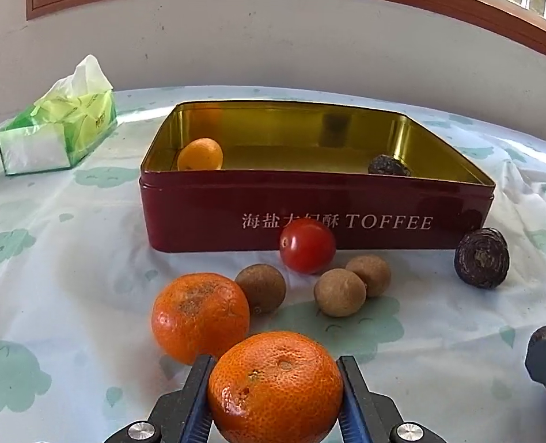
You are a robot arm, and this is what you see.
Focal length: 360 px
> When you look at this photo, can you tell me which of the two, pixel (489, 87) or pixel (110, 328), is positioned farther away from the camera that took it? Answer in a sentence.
Of pixel (489, 87) and pixel (110, 328), the camera is farther from pixel (489, 87).
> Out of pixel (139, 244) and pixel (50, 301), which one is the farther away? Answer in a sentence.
Of the two, pixel (139, 244) and pixel (50, 301), the farther is pixel (139, 244).
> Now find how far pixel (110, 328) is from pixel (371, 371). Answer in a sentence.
The real-world distance between pixel (371, 371) and pixel (110, 328) is approximately 125 mm.
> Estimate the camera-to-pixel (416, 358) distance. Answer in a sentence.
Measured from the camera, pixel (416, 358) is 149 mm away.
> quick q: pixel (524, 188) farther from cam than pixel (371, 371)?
yes
